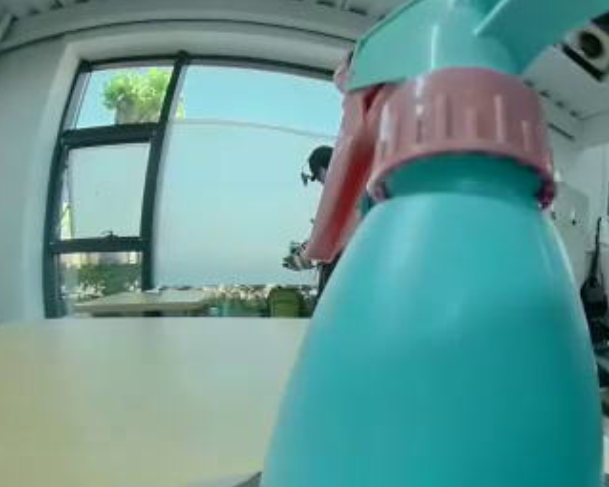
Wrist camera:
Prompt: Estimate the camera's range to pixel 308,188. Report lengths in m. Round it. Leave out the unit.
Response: 2.5

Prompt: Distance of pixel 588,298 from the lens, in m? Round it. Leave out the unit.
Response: 2.0

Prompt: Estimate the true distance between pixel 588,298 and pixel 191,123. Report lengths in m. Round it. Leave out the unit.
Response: 4.0

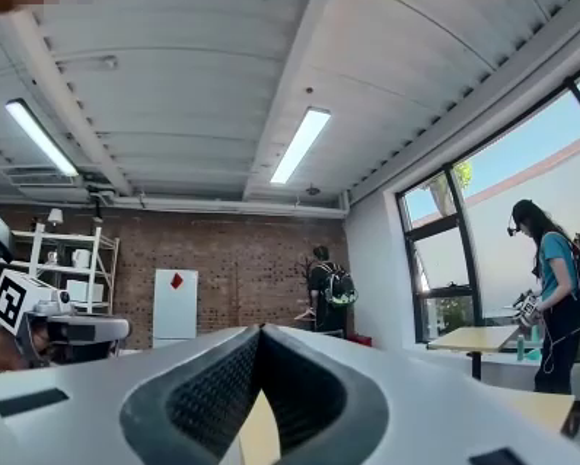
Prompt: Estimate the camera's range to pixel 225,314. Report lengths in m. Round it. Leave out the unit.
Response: 3.1

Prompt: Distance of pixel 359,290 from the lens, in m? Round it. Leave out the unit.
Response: 3.7

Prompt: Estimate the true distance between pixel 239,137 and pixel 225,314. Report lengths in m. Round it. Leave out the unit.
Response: 2.5

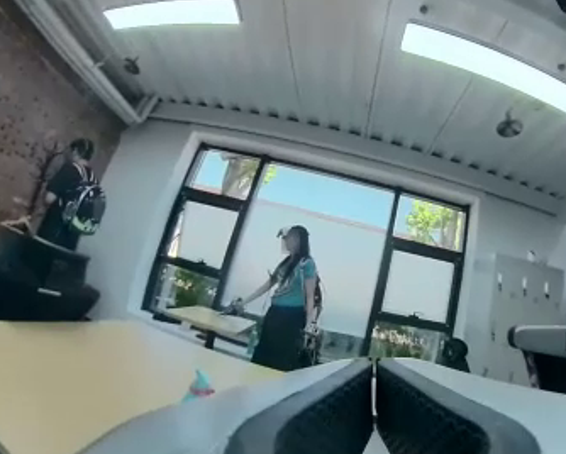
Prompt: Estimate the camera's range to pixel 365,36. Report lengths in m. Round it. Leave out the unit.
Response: 1.5

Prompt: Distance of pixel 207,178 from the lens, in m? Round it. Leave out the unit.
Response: 3.4

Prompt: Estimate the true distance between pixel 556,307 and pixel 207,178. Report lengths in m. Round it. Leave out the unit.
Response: 4.3

